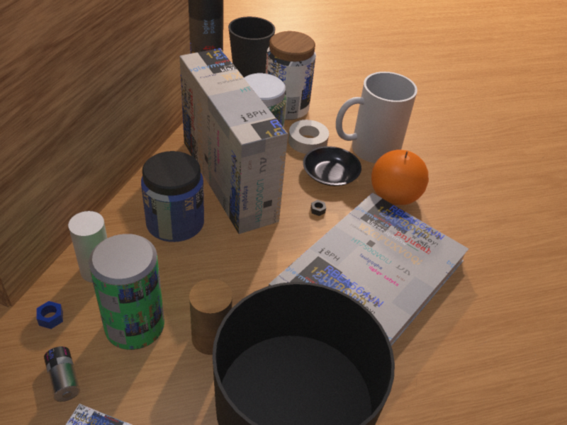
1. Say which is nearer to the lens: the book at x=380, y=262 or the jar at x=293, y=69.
Between the book at x=380, y=262 and the jar at x=293, y=69, the lens is nearest to the book.
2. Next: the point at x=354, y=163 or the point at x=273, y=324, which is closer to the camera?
Depth-wise, of the point at x=354, y=163 and the point at x=273, y=324, the nearer is the point at x=273, y=324.
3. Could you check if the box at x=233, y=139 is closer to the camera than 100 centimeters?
Yes
